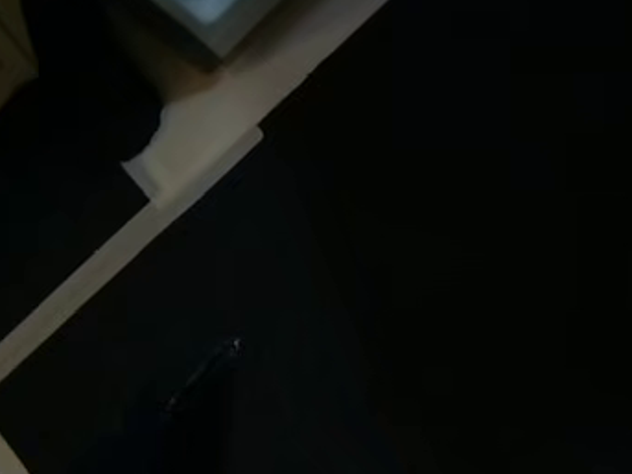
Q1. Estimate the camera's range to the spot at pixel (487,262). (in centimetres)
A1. 42.3cm

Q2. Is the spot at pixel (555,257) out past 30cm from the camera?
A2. Yes

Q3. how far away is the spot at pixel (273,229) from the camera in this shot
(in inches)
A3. 18.2in

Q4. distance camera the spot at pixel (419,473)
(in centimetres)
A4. 42.6cm

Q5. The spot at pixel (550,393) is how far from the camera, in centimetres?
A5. 40.7cm

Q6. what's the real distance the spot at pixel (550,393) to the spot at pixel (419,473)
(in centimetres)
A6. 8.9cm

